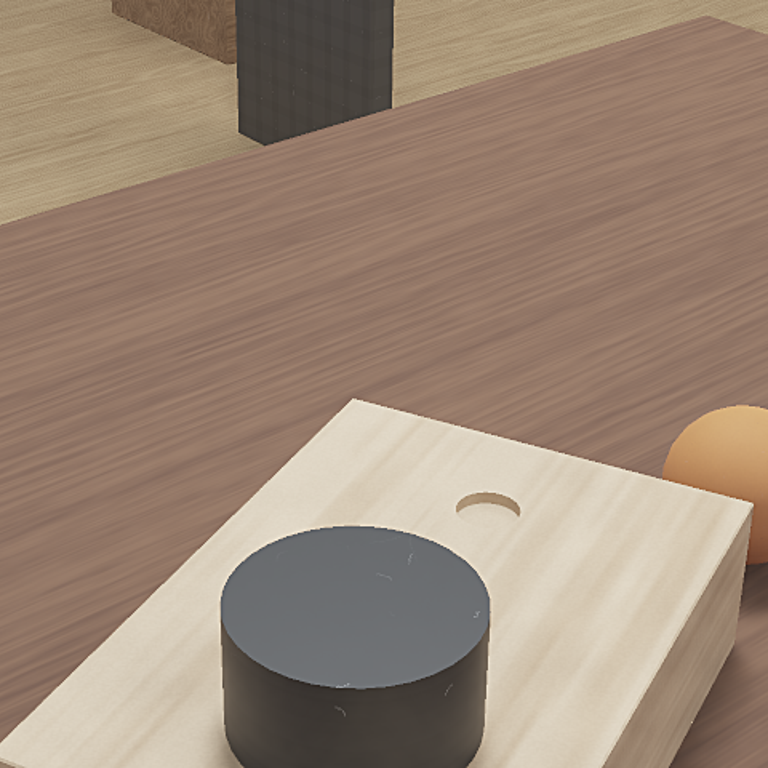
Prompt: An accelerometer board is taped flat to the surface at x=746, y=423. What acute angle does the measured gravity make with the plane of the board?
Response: approx. 82°

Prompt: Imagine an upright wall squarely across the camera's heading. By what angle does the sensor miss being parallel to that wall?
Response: approx. 30°

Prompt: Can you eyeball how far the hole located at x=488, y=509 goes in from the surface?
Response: approx. 3 millimetres

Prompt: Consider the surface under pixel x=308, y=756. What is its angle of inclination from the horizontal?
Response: approx. 90°

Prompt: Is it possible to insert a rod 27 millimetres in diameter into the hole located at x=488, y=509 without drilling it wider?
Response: no

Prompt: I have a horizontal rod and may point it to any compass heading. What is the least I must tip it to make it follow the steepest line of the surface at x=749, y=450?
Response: approx. 33°

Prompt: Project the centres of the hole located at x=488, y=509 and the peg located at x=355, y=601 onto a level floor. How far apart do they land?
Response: approx. 84 millimetres

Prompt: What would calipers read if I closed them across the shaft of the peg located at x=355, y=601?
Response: approx. 53 millimetres

